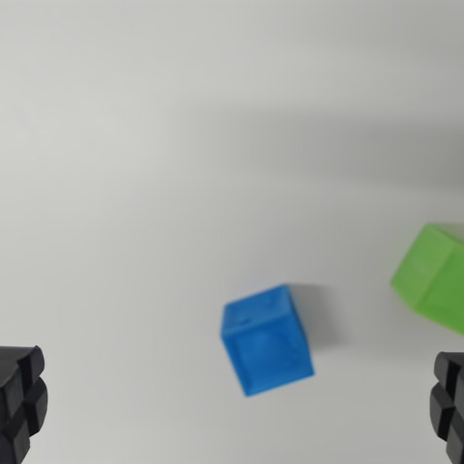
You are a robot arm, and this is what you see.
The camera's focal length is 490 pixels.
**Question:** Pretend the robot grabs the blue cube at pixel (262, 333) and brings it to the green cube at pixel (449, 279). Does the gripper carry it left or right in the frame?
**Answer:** Right.

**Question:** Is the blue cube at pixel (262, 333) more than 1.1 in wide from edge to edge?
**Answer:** Yep.

